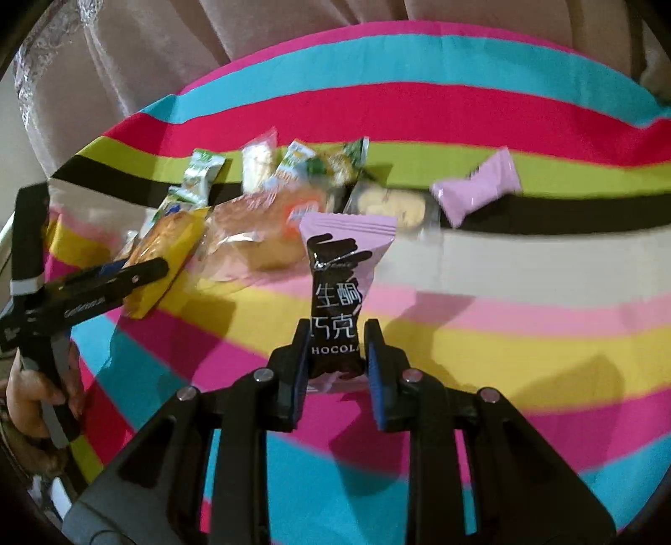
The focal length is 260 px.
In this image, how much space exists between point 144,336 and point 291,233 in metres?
0.16

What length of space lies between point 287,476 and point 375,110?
28.1 centimetres

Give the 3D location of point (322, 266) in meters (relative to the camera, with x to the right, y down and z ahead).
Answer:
(-0.007, 0.001, 0.105)

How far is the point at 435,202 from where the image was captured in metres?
0.19

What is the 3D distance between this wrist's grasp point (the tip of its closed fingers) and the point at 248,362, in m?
0.06

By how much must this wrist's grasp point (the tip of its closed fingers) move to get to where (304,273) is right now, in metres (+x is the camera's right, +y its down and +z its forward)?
(-0.026, -0.029, 0.051)

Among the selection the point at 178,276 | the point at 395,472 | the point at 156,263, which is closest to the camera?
the point at 395,472

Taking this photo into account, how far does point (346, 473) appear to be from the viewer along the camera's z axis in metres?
0.09

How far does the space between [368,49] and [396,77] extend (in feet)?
0.16

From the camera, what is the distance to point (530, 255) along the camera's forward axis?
146 mm

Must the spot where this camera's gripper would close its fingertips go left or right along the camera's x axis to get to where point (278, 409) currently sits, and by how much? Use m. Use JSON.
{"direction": "left", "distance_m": 0.020}

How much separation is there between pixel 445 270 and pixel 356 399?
96mm

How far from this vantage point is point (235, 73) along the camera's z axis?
26.0 cm

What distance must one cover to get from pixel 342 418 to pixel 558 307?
14.4cm

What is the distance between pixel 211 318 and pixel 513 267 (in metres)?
0.21

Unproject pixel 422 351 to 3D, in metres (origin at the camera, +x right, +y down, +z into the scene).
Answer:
(0.044, 0.047, 0.126)

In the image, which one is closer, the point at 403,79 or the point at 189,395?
the point at 189,395

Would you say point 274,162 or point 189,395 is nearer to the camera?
point 189,395

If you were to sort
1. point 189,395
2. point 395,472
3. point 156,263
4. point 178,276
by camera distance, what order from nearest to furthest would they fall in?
point 189,395 → point 395,472 → point 156,263 → point 178,276

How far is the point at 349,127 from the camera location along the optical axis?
22.3 centimetres

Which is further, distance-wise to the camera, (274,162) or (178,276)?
(274,162)

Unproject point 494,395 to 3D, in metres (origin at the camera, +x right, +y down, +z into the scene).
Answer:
(0.048, 0.041, 0.062)

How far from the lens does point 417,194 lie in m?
0.20

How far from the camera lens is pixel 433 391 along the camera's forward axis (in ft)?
0.22

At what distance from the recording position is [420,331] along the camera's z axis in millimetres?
134

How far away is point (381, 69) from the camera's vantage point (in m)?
0.20

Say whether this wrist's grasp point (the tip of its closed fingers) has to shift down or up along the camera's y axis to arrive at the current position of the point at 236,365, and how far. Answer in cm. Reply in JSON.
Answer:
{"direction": "down", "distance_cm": 2.6}
